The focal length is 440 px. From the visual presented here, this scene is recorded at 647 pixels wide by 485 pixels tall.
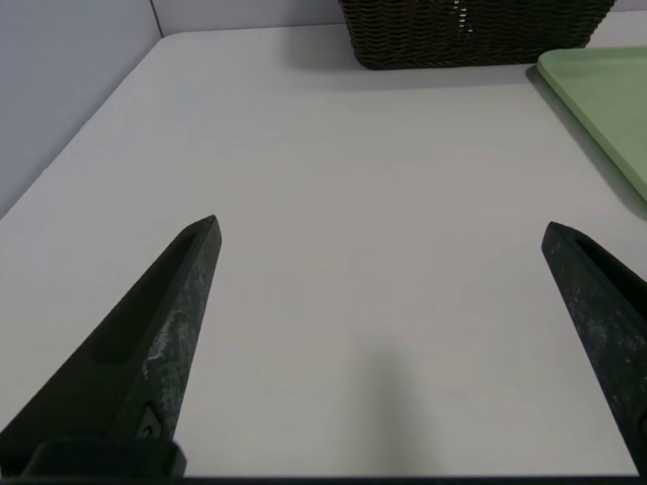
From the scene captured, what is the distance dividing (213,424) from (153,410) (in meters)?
0.12

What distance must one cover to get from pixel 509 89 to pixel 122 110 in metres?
0.36

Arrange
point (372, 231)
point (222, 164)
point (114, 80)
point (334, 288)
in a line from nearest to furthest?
point (334, 288), point (372, 231), point (222, 164), point (114, 80)

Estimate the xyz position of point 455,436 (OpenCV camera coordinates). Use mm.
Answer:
(53, 77, 168)

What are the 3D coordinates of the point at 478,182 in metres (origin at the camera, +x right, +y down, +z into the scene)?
(0.106, -0.040, 0.290)

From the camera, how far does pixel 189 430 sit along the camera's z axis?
0.18 metres

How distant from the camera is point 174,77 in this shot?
0.47 m

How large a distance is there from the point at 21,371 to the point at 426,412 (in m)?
0.19

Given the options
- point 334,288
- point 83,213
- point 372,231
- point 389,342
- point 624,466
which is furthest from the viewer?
point 83,213

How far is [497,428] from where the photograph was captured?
16.9cm

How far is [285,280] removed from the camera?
9.40 inches

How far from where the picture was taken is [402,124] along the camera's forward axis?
0.36 m

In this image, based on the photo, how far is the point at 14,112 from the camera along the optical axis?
12.57 inches

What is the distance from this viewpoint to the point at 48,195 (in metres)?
0.32

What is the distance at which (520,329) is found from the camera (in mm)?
202

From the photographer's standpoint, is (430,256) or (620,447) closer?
(620,447)

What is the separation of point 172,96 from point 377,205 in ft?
0.87

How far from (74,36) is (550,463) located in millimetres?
466

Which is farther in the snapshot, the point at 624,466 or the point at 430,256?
the point at 430,256

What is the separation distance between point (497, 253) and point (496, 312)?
4.3cm

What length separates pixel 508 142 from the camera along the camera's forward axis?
32.5 centimetres

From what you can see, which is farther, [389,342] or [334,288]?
[334,288]

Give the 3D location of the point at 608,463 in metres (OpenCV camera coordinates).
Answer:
(0.107, 0.083, 0.155)
